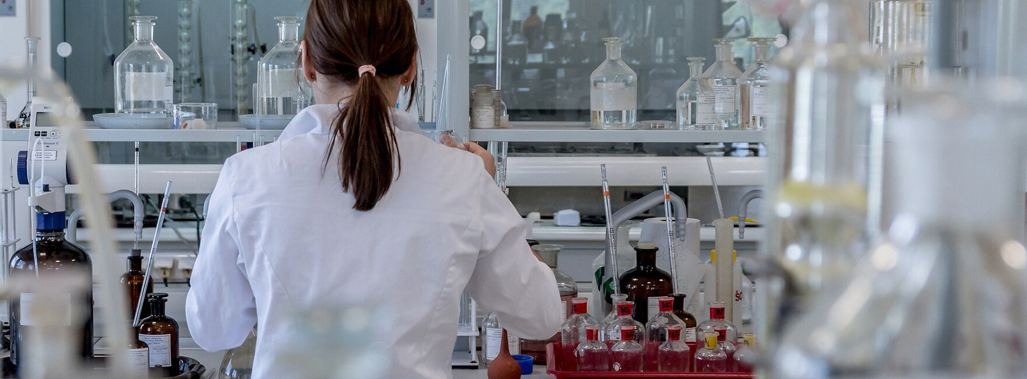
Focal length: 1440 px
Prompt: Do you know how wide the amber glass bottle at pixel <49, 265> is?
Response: 0.15 meters

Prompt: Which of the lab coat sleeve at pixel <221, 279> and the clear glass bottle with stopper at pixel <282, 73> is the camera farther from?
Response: The clear glass bottle with stopper

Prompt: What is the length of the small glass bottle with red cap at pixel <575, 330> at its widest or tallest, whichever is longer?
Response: 0.14 meters

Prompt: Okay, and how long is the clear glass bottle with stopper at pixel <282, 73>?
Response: 0.19 meters

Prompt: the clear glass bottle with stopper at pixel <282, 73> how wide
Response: 0.09 meters

